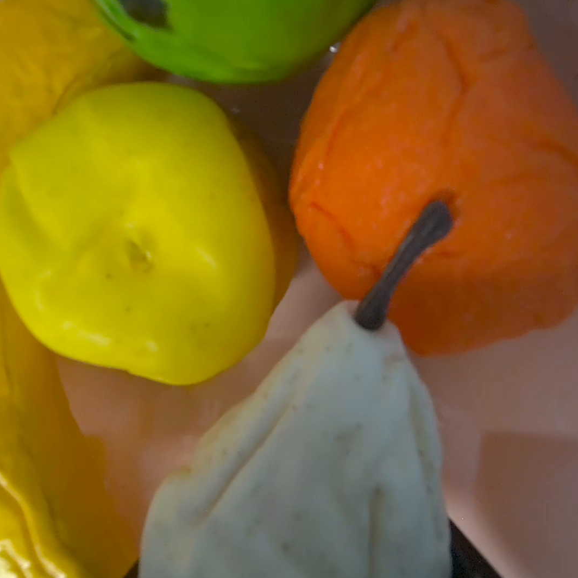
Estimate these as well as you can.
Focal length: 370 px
Q: After releasing the lemon, which way in the camera image should the wrist move to get to the green fruit at column 234, row 27, right or left?
A: right
Q: Suppose a bug flipped the camera feed horizontally. Would the green fruit at column 234, row 27 then show up to the right or left of the lemon?
A: left
Q: If you swept your eyes up from the bottom edge of the picture, which of the lemon or the green fruit at column 234, row 27 would you come to first?
A: the lemon
Q: If objects were handed over in order from the top of the image to the bottom, which of the lemon or the green fruit at column 234, row 27 would be handed over last?
A: the lemon
